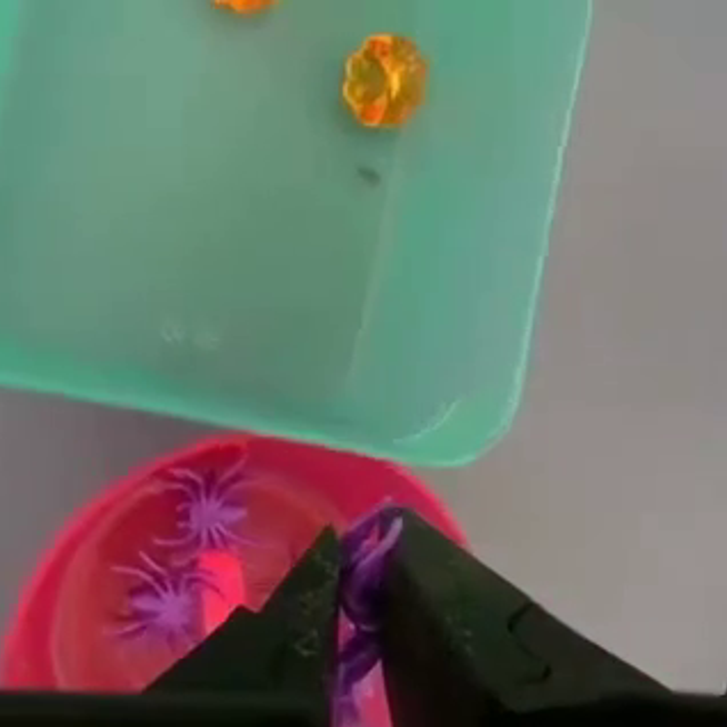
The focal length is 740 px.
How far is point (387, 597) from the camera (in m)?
0.082
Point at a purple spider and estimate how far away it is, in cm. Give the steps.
Location: (161, 616)
Endpoints: (154, 640), (168, 565)
Apparent size = √((168 − 154)² + (640 − 565)²) = 76 px
Real size ≈ 2.1 cm
Depth = focal length × real size ÷ apparent size = 740 × 2.1 ÷ 76 = 20.4 cm
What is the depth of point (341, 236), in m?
0.215
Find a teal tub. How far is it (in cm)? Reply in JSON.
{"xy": [168, 248], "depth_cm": 19.9}
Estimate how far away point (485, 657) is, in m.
0.064
